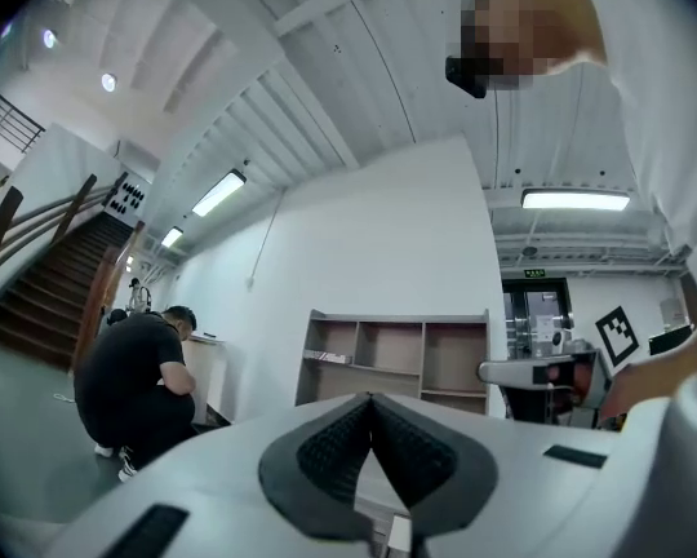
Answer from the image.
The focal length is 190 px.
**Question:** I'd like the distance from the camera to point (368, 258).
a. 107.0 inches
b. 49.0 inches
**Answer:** b

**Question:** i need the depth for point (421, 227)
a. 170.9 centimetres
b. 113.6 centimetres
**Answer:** b

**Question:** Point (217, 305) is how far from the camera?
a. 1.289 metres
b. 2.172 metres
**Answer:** b

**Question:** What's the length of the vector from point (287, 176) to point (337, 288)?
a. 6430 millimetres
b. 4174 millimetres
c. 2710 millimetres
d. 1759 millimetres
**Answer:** d

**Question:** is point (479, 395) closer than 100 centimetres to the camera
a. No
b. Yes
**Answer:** b

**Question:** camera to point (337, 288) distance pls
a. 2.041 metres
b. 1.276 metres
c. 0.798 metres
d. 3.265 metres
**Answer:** b

